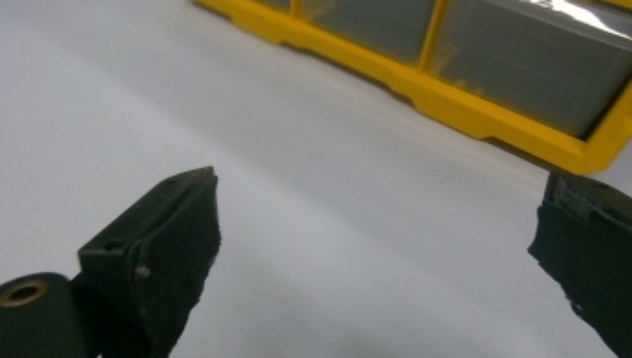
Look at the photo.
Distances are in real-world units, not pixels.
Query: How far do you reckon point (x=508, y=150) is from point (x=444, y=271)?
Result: About 121 millimetres
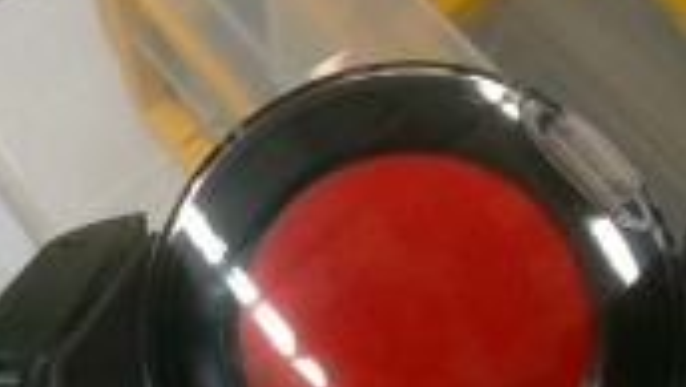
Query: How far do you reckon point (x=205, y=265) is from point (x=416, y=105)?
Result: About 27 millimetres
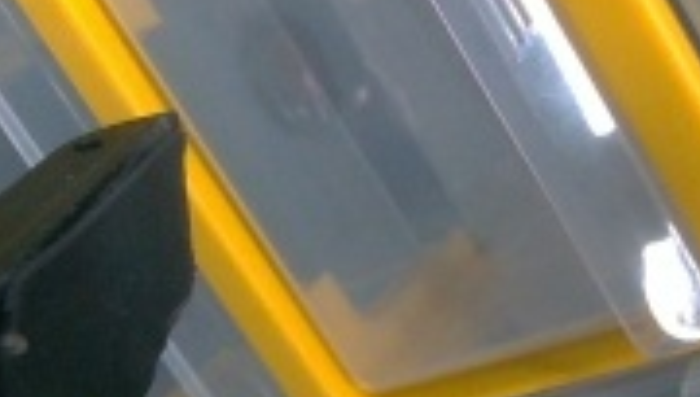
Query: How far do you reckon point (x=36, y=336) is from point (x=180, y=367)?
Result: About 117 millimetres
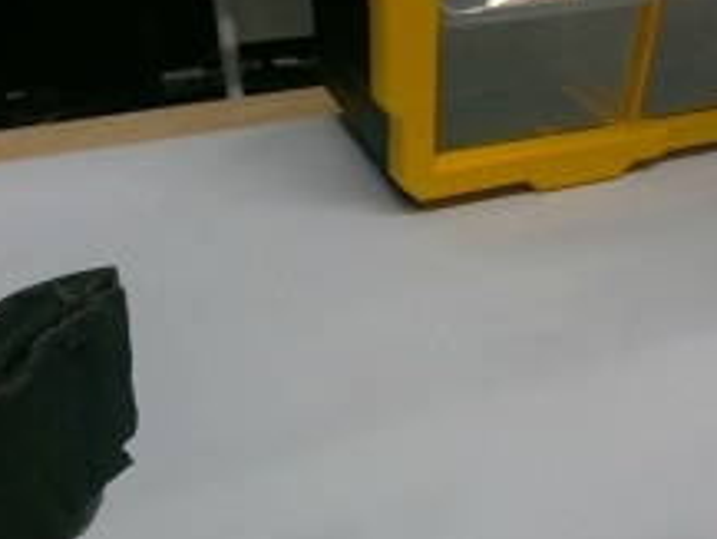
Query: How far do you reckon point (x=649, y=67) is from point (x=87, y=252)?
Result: About 292 millimetres
